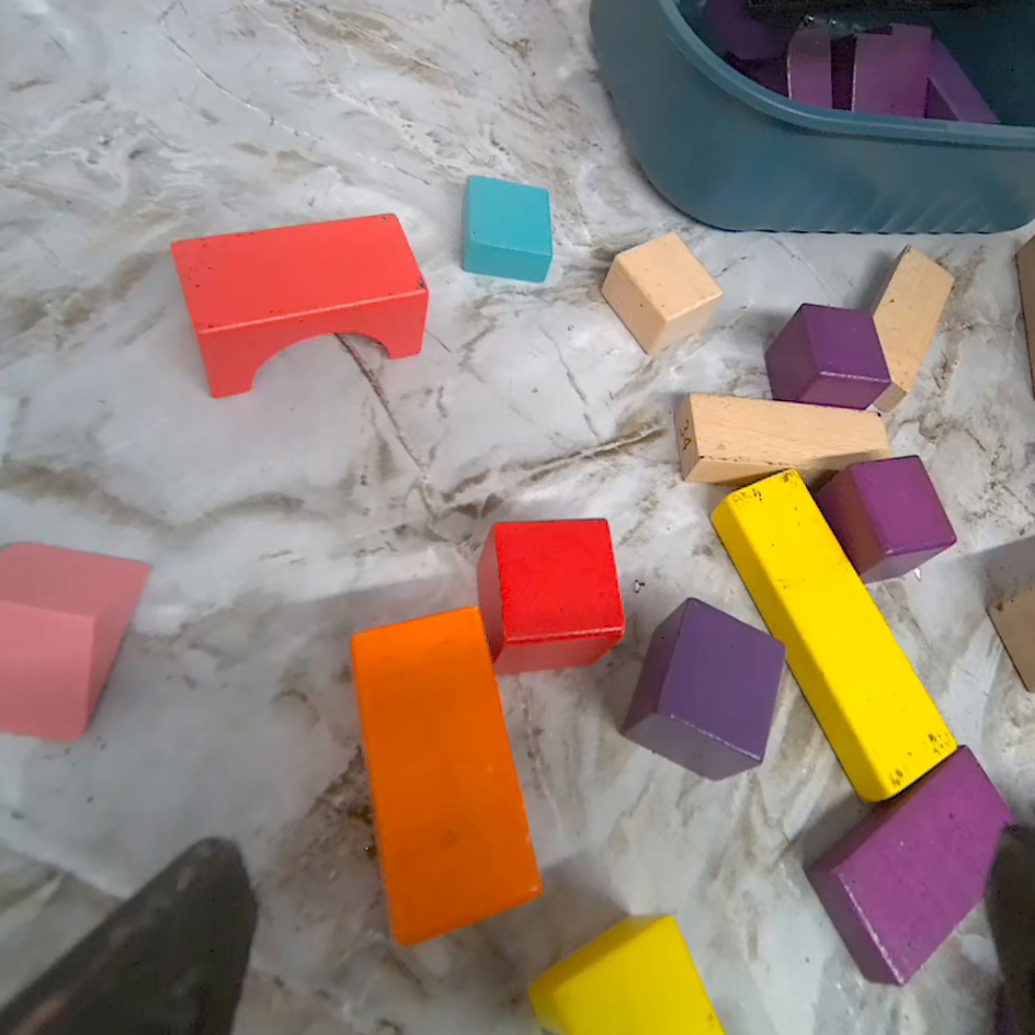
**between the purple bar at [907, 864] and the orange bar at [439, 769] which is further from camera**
The purple bar.

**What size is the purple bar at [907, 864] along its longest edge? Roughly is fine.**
0.06 m.

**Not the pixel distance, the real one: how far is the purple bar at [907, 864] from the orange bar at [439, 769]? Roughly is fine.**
0.12 m.

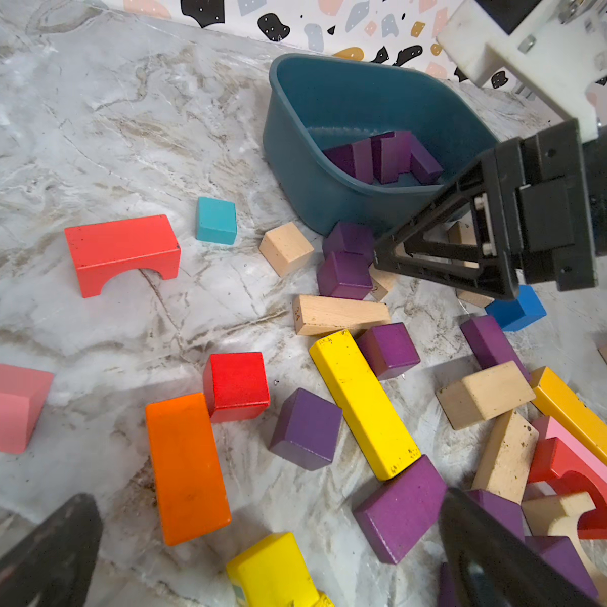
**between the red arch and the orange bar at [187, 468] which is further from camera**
The red arch.

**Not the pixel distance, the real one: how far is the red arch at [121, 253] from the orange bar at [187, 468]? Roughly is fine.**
0.11 m.

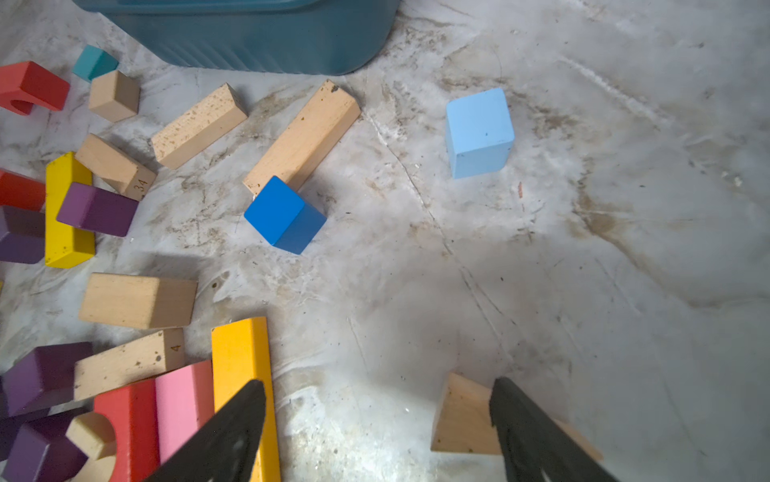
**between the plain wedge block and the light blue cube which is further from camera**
The light blue cube.

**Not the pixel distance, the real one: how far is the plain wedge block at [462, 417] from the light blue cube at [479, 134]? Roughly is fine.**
0.12 m.

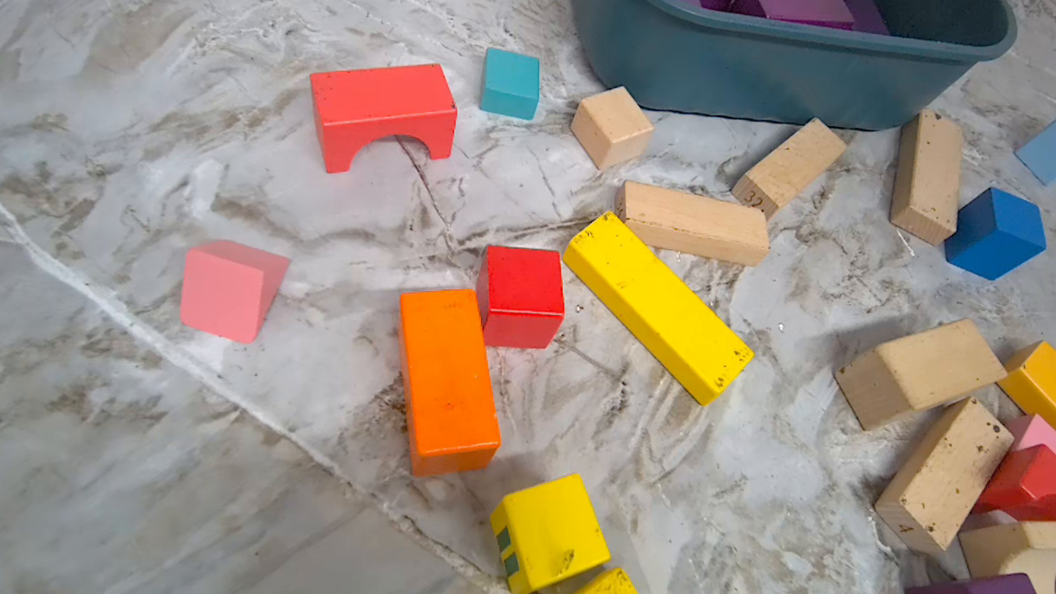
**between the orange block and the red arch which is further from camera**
The red arch.

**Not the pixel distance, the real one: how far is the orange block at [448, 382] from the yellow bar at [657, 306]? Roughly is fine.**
0.10 m.

